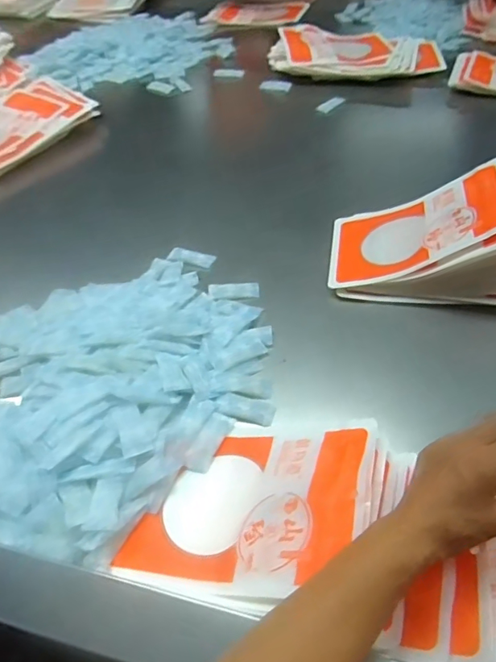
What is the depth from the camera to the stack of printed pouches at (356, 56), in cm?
107.4
